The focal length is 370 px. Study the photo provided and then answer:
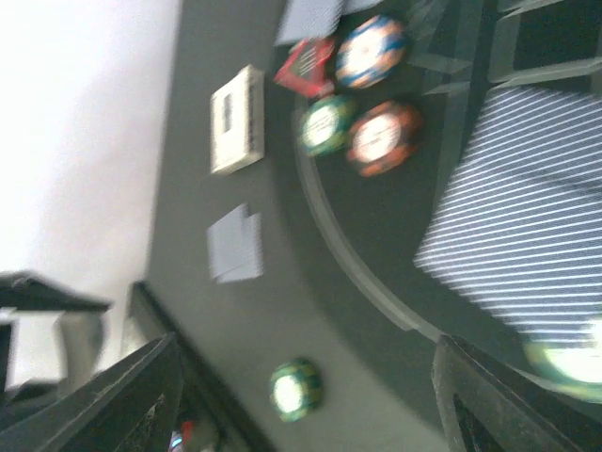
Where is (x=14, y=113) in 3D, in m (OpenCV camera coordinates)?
(-0.421, -0.169, 0.542)

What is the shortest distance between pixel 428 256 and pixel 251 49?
0.972ft

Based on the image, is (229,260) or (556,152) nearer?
(556,152)

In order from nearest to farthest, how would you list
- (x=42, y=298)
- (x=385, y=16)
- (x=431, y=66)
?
(x=431, y=66) → (x=385, y=16) → (x=42, y=298)

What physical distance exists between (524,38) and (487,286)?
0.123m

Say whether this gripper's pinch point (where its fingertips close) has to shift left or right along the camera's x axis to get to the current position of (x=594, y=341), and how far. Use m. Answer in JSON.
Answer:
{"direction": "right", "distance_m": 0.112}

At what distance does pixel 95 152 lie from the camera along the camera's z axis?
2.022 feet

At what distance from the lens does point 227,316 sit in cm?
40.5

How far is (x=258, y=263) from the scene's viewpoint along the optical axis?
36.0cm

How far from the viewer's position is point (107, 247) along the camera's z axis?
0.665 metres

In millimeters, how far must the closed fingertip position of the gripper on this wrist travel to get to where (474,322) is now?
131

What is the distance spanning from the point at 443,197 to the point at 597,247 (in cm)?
7.5

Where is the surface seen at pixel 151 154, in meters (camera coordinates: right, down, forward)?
(-0.265, -0.132, 0.670)

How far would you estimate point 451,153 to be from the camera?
204 millimetres

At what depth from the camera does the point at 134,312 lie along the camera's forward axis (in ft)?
2.230

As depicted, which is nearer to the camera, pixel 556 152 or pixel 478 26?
pixel 556 152

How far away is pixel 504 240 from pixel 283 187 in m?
0.193

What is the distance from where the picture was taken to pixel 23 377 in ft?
2.081

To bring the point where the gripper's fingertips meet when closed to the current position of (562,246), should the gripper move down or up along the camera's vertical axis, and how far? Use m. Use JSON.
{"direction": "up", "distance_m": 0.025}

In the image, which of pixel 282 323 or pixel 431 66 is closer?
pixel 431 66

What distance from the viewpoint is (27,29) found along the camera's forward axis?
527mm

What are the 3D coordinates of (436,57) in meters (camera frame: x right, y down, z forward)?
(0.082, -0.099, 0.214)

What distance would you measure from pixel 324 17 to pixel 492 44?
14.1 centimetres

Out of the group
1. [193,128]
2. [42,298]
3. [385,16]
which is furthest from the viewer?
[193,128]

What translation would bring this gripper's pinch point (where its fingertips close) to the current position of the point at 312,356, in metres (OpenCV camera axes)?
(0.010, 0.069, 0.195)

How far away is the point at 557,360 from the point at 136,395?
0.558 feet

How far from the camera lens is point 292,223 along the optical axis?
31.8 centimetres
